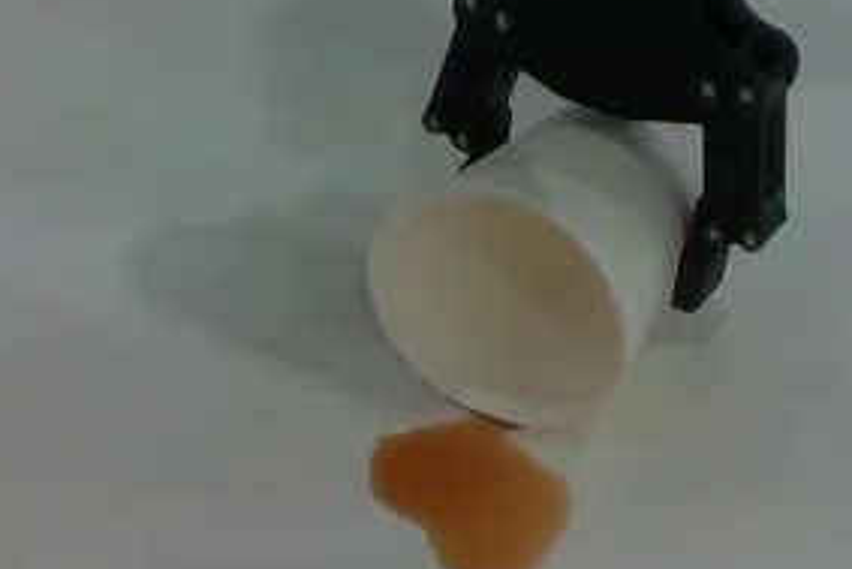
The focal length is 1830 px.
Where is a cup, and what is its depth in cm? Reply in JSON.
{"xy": [513, 290], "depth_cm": 46.1}
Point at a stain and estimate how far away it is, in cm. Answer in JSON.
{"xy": [477, 504], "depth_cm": 46.3}
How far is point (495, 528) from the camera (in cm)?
45.7
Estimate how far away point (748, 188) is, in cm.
46.1
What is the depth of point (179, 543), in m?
0.45
